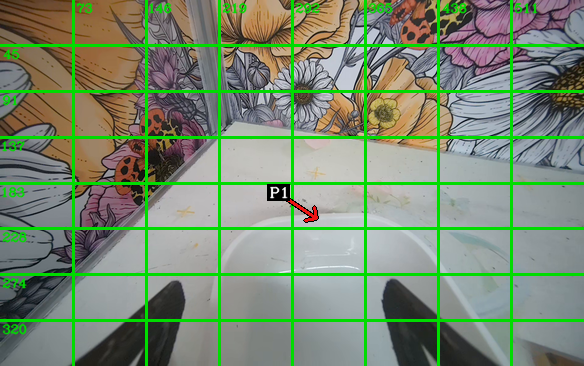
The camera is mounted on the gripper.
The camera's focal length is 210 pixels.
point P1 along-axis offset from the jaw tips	8.5 centimeters
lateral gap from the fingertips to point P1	Right: 2.9 centimeters
